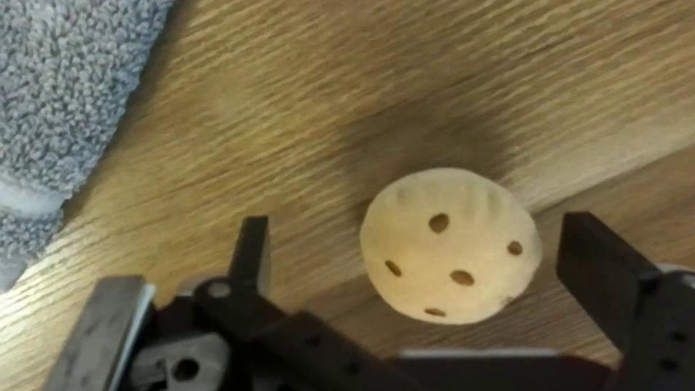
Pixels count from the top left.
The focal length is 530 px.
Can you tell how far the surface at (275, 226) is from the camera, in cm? That's 19.0 cm.
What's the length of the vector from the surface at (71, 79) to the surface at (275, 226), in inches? approx 3.2 in
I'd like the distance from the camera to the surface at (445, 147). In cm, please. Around 18.1 cm.
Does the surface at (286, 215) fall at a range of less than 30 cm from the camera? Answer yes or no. yes
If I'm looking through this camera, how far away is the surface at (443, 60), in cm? I'd say 17.0 cm.
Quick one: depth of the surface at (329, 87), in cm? About 17.1 cm.
